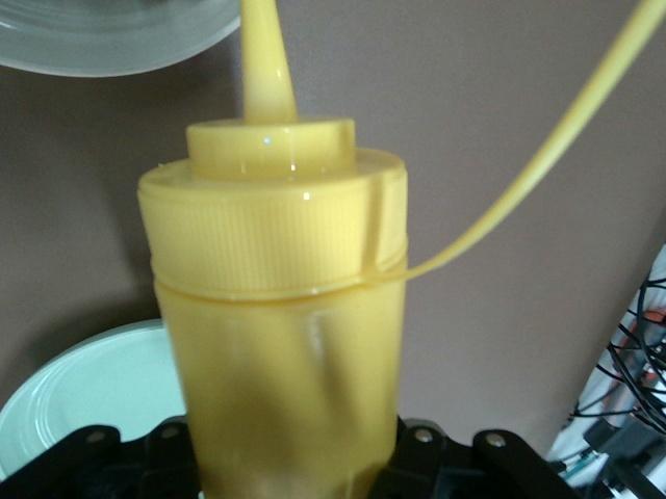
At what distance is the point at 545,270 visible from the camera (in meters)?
0.381

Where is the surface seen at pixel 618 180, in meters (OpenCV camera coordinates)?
(0.249, -0.062, 0.351)

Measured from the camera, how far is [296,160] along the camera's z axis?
68 mm

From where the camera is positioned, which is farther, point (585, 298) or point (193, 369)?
point (585, 298)

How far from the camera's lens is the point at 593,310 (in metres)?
0.451

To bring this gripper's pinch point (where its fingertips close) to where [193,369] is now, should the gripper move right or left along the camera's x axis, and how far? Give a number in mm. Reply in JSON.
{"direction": "left", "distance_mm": 17}

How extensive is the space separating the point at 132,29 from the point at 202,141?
140 millimetres

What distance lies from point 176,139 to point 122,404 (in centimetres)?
18.7

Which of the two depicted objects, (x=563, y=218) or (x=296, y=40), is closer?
(x=296, y=40)

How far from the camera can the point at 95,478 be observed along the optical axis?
0.096m

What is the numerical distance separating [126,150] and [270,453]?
179 mm

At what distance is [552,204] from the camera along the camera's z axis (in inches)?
13.24

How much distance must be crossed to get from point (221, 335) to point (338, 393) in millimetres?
27

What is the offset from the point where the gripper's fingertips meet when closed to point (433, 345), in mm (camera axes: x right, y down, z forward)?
(103, 29, 215)

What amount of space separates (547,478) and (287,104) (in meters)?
0.104

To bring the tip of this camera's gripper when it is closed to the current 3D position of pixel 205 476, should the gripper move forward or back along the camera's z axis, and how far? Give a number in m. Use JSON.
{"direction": "back", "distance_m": 0.069}

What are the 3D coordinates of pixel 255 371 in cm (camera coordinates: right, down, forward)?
(-1.5, 2.2, 7.5)

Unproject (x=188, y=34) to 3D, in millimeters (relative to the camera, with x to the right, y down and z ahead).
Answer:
(-63, -93, 171)

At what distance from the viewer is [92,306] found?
0.776ft

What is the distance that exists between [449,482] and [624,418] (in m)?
0.669

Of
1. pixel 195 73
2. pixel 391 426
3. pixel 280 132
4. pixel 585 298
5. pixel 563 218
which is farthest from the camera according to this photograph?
pixel 585 298

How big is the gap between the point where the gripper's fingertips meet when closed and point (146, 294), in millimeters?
137

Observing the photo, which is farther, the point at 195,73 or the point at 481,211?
the point at 481,211

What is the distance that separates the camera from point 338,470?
0.282ft

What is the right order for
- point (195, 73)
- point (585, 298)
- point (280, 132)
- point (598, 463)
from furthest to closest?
point (598, 463)
point (585, 298)
point (195, 73)
point (280, 132)

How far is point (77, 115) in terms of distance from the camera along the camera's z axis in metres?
0.188

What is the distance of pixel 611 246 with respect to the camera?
1.311 feet
